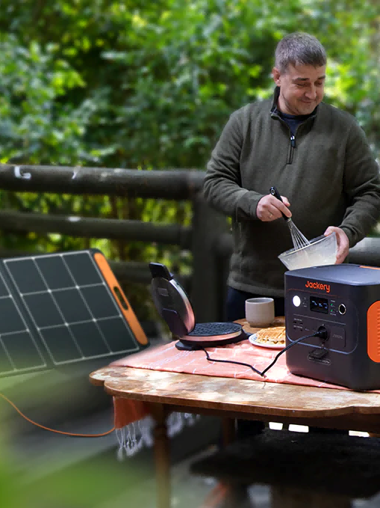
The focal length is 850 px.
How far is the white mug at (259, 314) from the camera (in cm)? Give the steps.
Edge pixels: (260, 297), (260, 327)
Physical span: about 9.1 cm
Span in the image = 327 - 297 = 30 px
Distance from the camera = focal length * physical span / span in the image = 850 * 9.1 / 30 = 257.8 cm
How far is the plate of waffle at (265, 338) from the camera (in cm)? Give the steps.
Edge pixels: (248, 340), (286, 337)
Physical span: about 10.3 cm
Span in the image = sqrt((286 - 248)^2 + (340 - 337)^2) = 38 px
Distance from the camera = focal length * physical span / span in the image = 850 * 10.3 / 38 = 230.4 cm
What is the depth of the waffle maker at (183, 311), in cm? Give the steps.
Edge pixels: (149, 263), (245, 338)
Physical span: about 33.7 cm
Span in the image = sqrt((245 - 149)^2 + (338 - 263)^2) = 122 px
Distance from the camera = focal length * physical span / span in the image = 850 * 33.7 / 122 = 234.8 cm
